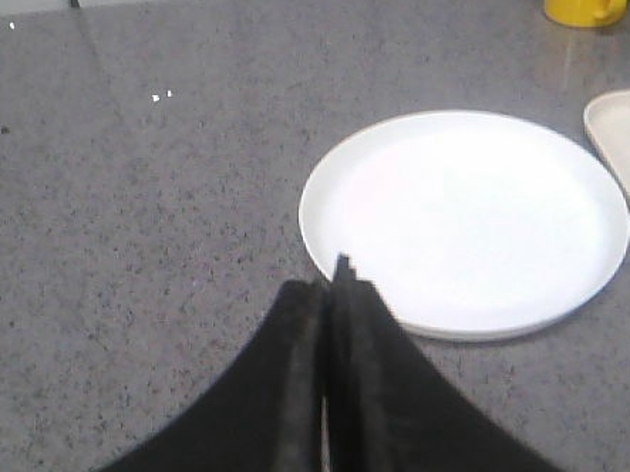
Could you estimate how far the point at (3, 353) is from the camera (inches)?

15.3 in

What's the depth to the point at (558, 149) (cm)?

43.6 cm

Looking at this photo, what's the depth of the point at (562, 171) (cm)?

43.1 cm

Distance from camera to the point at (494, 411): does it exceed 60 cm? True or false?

False

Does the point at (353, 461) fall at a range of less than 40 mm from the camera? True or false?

False

